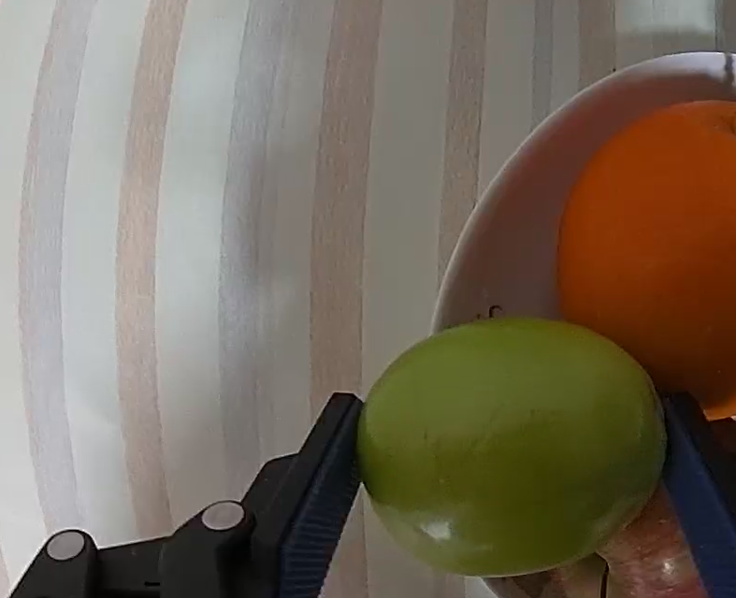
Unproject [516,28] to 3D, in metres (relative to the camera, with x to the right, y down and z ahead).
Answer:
(0.045, -0.088, 0.167)

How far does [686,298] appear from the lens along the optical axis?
0.102 meters

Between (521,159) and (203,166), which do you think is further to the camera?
(203,166)

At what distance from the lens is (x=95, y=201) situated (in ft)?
0.548

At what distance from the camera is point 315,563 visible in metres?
0.080

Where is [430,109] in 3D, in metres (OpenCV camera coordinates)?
(0.018, -0.058, 0.168)

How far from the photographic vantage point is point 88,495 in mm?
175

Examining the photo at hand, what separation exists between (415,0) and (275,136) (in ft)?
0.204

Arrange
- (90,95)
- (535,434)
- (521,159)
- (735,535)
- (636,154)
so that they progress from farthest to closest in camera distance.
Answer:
(90,95) > (521,159) > (636,154) > (535,434) > (735,535)

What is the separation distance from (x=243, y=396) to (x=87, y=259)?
0.217ft

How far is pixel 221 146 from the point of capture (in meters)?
0.167

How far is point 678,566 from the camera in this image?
0.361 feet

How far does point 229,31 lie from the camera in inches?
6.45

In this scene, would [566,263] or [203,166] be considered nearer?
[566,263]

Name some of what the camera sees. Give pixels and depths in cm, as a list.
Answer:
- white bowl (504, 215): 14.1 cm
- green apple (504, 443): 8.2 cm
- striped tablecloth (129, 225): 16.8 cm

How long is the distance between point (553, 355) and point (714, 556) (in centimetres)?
4.2

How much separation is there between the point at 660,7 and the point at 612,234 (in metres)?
0.117

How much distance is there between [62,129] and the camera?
0.540 feet
